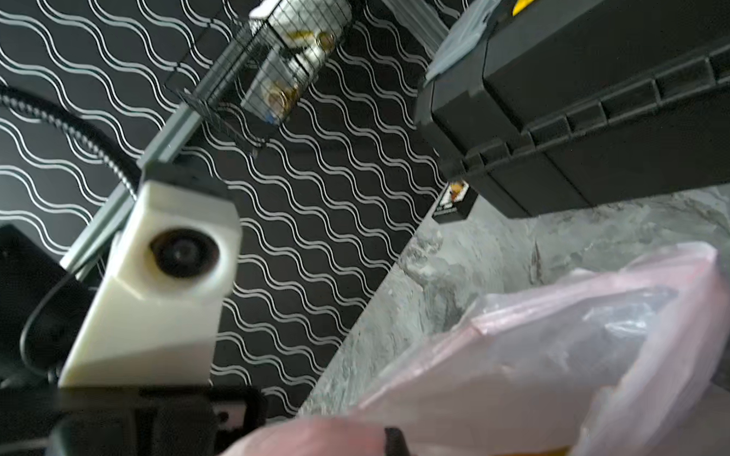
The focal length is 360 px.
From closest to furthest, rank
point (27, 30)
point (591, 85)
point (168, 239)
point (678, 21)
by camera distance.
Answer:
point (168, 239)
point (678, 21)
point (591, 85)
point (27, 30)

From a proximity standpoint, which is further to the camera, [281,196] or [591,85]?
[281,196]

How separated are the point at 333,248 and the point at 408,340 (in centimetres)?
24.8

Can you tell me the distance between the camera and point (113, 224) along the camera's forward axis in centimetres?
52.3

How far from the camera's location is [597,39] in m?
0.220

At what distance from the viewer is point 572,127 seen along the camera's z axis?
10.46 inches

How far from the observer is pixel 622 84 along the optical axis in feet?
0.749

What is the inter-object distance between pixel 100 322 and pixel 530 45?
279mm

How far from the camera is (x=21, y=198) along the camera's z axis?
51.2cm

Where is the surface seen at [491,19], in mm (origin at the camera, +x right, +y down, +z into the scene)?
(106, -161, 305)

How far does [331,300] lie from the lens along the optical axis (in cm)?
66.6

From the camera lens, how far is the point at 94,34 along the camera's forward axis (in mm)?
524

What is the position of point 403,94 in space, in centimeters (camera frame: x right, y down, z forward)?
(7.3, -23.0, 68.5)

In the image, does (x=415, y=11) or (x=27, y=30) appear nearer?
(x=27, y=30)

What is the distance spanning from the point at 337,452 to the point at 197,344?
0.285 feet

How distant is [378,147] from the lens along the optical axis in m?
0.676

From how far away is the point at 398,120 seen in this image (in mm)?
684

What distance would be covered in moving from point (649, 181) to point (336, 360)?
19.09 inches

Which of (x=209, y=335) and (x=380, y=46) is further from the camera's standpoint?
(x=380, y=46)

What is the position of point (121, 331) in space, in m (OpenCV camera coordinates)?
(-0.083, 0.033, 0.128)

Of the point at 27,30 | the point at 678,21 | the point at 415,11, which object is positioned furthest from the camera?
the point at 415,11

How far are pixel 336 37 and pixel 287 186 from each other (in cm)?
23.2

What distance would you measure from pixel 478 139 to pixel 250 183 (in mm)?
398
